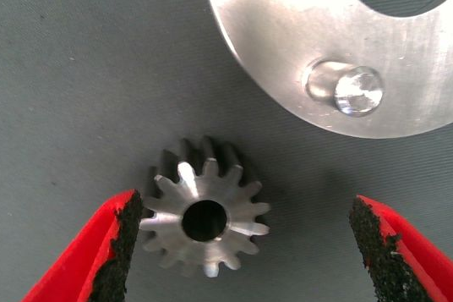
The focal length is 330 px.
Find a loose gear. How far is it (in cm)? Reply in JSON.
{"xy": [204, 217], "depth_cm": 10.6}
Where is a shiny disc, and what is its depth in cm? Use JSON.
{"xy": [278, 19], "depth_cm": 10.2}
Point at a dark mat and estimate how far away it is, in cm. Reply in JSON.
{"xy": [40, 45], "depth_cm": 10.2}
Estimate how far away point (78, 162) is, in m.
0.113
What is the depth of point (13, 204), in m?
0.114
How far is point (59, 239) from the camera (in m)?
0.119
